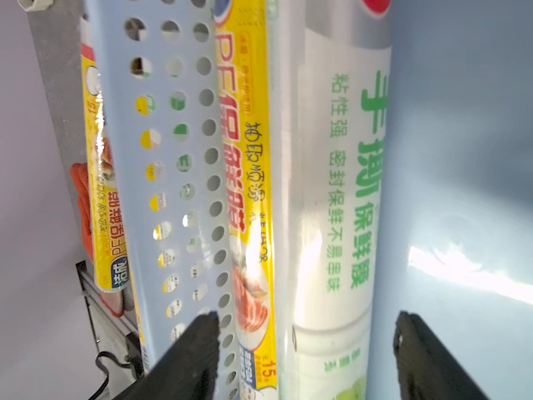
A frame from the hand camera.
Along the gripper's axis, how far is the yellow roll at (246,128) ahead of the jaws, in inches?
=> 2.8 inches
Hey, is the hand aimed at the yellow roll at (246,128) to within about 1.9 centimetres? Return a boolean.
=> false
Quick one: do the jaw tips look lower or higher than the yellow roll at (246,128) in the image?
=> lower
